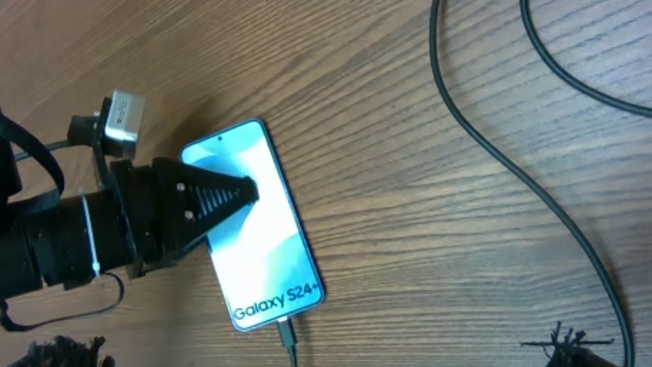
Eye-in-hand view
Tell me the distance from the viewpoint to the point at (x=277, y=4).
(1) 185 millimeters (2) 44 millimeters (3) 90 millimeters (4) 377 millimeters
4
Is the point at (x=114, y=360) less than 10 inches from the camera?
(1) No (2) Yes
1
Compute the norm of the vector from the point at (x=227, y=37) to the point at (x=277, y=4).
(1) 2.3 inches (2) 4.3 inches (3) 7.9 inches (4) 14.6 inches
1
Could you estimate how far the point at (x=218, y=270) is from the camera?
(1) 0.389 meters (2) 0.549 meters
1
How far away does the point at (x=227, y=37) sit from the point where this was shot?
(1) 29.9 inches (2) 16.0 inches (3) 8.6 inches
2
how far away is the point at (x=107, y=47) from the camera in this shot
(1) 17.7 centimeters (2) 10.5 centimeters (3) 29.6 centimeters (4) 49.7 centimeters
4
